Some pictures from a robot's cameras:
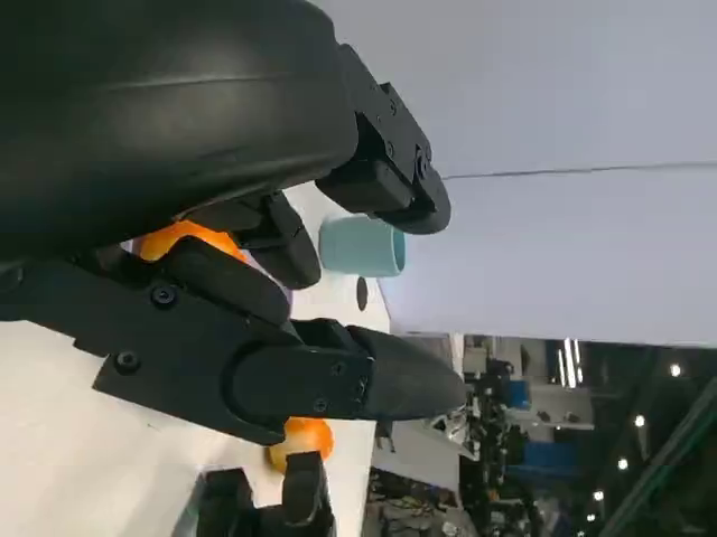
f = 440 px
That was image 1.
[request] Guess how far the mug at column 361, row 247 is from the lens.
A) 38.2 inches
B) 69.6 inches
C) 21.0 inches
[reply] C) 21.0 inches
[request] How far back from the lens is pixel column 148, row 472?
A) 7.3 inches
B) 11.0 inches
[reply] B) 11.0 inches
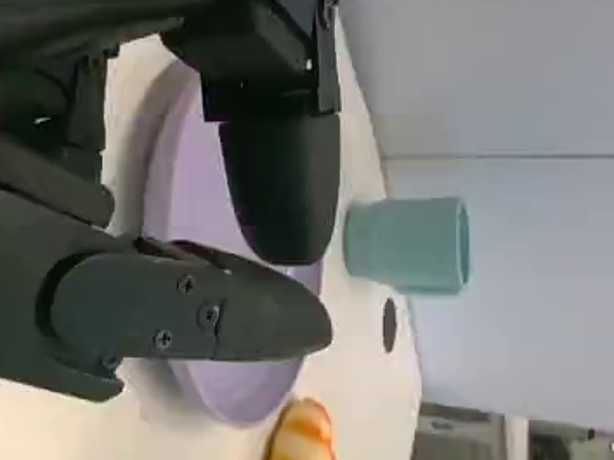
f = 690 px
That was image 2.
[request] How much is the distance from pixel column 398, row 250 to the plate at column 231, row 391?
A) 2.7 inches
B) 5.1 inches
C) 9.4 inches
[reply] C) 9.4 inches
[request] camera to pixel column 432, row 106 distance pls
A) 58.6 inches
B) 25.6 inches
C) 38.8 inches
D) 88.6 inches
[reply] B) 25.6 inches
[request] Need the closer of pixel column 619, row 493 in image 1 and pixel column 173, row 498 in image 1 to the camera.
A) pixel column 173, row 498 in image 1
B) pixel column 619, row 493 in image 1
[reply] A) pixel column 173, row 498 in image 1
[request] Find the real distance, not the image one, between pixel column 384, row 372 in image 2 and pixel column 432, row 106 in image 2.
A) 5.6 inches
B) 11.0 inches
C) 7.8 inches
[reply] B) 11.0 inches
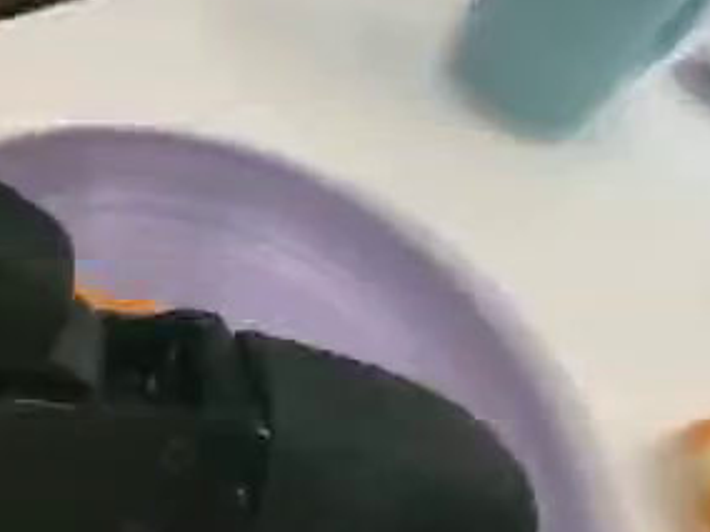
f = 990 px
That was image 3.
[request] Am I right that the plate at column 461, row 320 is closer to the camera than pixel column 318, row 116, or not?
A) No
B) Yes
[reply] B) Yes
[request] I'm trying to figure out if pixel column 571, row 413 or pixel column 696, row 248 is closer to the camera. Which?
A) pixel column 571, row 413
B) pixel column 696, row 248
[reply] A) pixel column 571, row 413
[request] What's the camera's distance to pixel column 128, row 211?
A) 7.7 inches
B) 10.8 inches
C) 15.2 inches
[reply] B) 10.8 inches
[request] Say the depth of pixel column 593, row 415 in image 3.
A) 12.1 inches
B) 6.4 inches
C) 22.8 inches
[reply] A) 12.1 inches
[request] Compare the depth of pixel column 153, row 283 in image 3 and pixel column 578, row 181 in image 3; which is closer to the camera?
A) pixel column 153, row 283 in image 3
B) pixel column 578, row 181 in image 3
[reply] A) pixel column 153, row 283 in image 3
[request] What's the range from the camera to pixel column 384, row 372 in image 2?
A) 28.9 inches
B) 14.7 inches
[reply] A) 28.9 inches
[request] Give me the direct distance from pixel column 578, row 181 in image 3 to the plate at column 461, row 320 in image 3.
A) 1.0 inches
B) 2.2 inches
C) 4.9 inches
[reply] C) 4.9 inches
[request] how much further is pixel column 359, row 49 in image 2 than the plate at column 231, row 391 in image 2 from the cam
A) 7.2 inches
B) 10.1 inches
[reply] B) 10.1 inches
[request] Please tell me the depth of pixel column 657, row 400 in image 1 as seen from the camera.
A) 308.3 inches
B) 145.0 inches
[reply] B) 145.0 inches
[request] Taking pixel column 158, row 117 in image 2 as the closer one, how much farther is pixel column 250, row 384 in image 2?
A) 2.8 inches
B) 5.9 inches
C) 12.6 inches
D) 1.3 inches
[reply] A) 2.8 inches
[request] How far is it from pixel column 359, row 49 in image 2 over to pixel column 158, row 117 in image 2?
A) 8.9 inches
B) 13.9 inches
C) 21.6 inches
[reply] B) 13.9 inches
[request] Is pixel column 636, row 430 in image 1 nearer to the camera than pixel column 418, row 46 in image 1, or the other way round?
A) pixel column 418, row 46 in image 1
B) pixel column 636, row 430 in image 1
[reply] A) pixel column 418, row 46 in image 1
